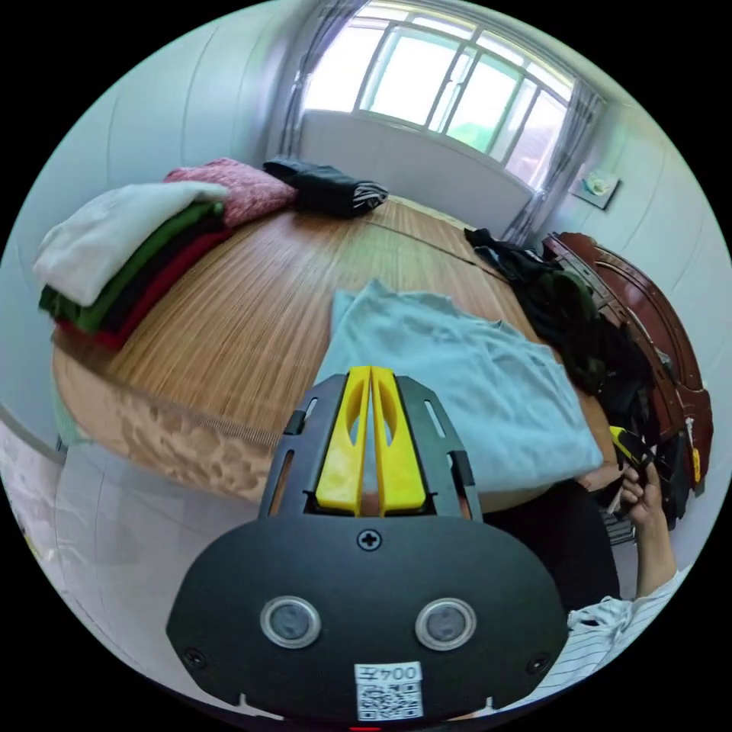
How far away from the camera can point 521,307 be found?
85.2 centimetres

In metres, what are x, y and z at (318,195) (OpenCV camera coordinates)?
(-0.219, -0.767, 0.721)

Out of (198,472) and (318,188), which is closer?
(198,472)

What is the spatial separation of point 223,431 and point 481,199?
3.516 meters

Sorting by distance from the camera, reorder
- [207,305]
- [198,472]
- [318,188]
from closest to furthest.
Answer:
[198,472], [207,305], [318,188]

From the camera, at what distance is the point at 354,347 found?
391mm

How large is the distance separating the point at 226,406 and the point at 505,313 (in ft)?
3.055

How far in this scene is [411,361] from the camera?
1.373 ft

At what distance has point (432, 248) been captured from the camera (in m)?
0.898

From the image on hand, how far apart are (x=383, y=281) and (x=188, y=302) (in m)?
0.513

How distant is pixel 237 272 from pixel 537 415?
0.859 metres

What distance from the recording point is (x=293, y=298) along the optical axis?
457 mm

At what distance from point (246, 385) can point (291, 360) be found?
0.298 ft

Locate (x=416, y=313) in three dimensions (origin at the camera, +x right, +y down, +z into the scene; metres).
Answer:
(0.117, -0.153, 0.515)

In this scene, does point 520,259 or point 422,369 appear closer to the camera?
point 422,369

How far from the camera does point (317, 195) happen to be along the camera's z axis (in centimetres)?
72.0

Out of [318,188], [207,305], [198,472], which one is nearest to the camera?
[198,472]

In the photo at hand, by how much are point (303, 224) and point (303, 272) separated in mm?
383

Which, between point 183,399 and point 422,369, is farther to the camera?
point 422,369

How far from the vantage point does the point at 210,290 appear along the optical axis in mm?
406

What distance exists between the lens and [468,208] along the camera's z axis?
7.346 feet

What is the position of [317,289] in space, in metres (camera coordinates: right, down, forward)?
(-0.127, -0.209, 0.496)

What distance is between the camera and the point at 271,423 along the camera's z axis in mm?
297
